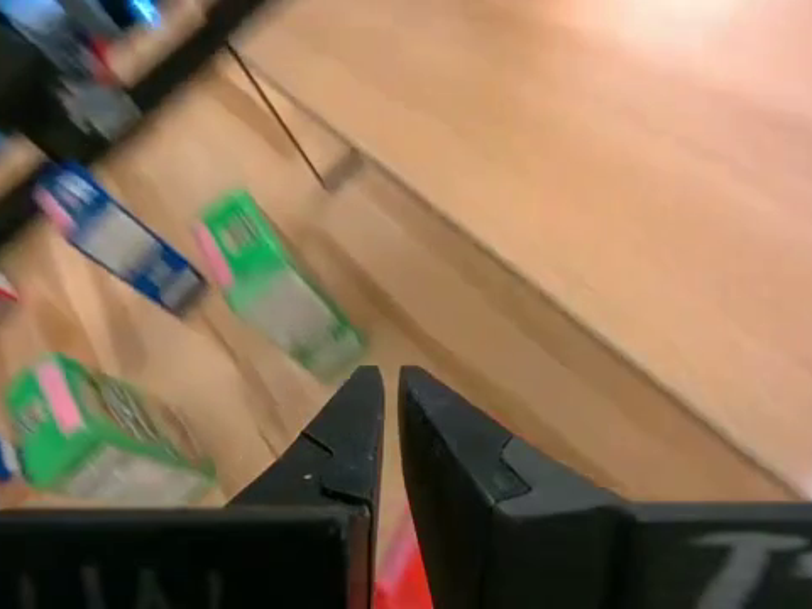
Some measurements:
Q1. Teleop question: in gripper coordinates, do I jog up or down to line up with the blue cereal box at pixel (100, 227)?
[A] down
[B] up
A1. [A]

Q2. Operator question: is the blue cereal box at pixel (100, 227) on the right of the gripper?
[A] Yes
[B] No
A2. [B]

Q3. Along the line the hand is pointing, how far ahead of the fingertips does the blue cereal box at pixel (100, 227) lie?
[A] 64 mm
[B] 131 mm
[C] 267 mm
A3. [C]

